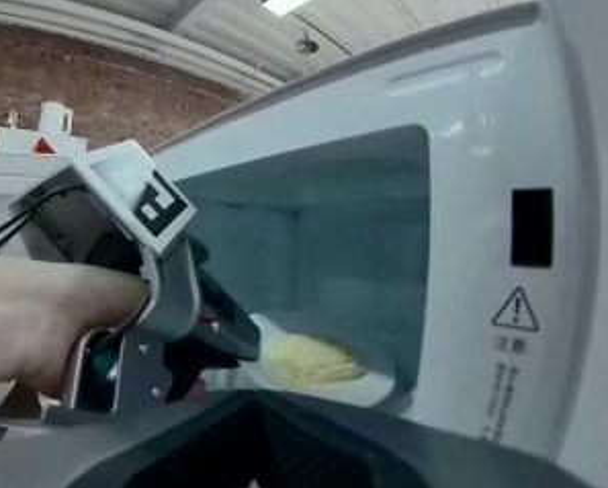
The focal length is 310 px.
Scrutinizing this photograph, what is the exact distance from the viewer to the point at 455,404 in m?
0.088

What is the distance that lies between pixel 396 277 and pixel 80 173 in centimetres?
33.3

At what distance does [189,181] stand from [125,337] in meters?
0.128

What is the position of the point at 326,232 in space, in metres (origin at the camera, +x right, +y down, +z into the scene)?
(0.030, -0.015, 0.414)

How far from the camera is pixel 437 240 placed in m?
0.093

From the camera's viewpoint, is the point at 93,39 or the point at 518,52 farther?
the point at 93,39

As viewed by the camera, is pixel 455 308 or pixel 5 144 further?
pixel 5 144

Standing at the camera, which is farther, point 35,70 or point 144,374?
point 35,70

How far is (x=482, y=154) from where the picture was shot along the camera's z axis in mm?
81

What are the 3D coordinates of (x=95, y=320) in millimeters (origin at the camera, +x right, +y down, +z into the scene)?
(-86, 33, 109)

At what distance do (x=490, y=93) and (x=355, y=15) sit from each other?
2.932m

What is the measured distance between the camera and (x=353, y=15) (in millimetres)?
2277

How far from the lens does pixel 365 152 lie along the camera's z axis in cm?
12.9

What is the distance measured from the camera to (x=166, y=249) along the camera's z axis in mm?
131

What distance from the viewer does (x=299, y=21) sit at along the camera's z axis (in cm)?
235.1

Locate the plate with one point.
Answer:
[365, 386]

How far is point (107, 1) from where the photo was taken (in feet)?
5.704

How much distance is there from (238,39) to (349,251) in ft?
9.714
